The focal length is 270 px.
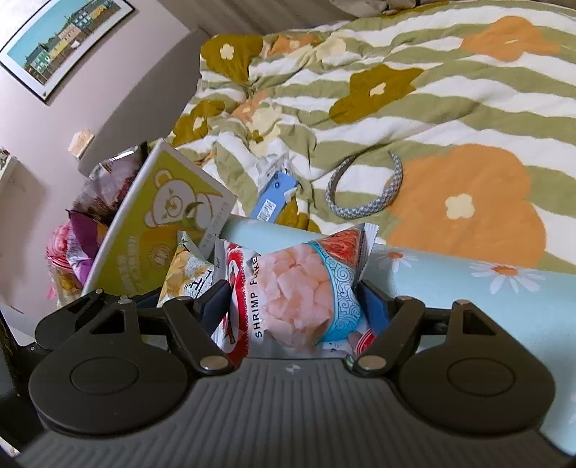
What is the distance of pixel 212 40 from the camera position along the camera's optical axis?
97.4 cm

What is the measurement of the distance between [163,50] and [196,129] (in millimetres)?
772

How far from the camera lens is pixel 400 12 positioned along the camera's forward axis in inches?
28.95

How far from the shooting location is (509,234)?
27.5 centimetres

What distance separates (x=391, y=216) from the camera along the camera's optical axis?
1.330ft

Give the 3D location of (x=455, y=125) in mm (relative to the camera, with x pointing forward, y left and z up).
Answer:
(401, -294, 179)

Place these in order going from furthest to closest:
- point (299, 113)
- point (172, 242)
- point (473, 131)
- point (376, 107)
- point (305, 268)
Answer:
1. point (299, 113)
2. point (376, 107)
3. point (473, 131)
4. point (172, 242)
5. point (305, 268)

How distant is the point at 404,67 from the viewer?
1.793 feet

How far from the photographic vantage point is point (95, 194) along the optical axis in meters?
0.259

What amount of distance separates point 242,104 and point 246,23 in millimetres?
650

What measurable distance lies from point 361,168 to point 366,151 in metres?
0.046

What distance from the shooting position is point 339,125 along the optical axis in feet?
1.959

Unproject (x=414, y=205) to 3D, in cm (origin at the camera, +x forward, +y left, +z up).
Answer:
(38.9, -18.8, 2.9)

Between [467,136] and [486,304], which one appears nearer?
[486,304]

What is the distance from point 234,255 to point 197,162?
0.847 metres

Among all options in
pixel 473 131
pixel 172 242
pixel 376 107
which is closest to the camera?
pixel 172 242

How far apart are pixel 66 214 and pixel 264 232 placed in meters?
1.334

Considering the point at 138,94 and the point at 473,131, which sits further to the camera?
the point at 138,94

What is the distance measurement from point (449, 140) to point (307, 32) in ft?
3.134

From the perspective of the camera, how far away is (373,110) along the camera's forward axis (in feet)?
1.790

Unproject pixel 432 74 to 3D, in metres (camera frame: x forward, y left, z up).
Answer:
(0.466, -0.304, 0.328)

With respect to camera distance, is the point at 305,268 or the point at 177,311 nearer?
the point at 177,311

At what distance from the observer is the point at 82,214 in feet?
0.772
